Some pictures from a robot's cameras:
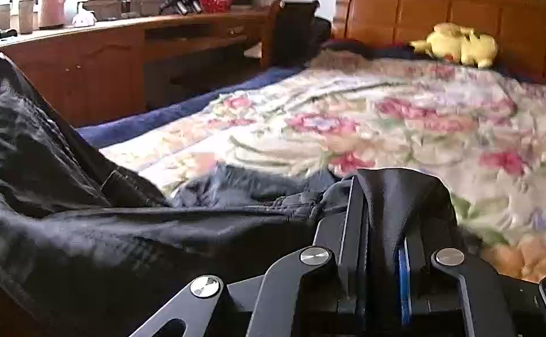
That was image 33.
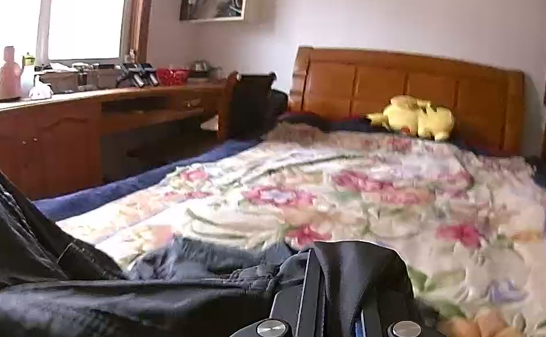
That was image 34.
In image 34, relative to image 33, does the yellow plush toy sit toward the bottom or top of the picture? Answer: bottom
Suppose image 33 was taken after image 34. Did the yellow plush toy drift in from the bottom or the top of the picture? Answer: the bottom
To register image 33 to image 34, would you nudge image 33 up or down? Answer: down
